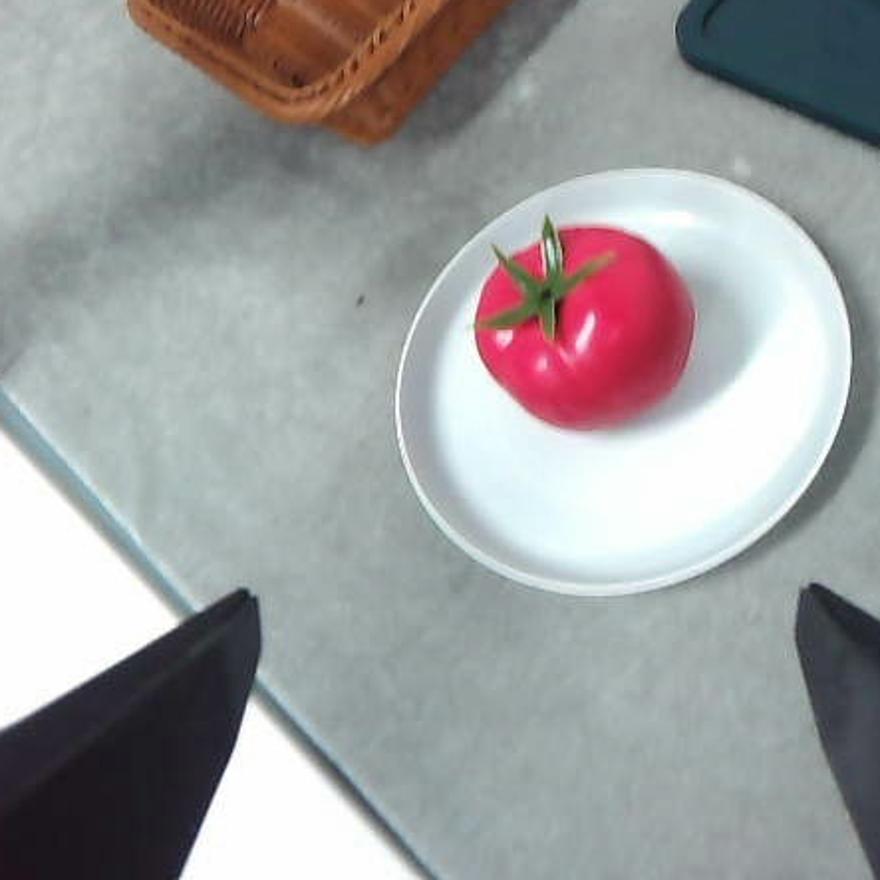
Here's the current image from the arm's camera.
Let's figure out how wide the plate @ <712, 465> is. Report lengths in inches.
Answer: 7.3 in
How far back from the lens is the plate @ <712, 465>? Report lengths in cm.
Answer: 34.5 cm
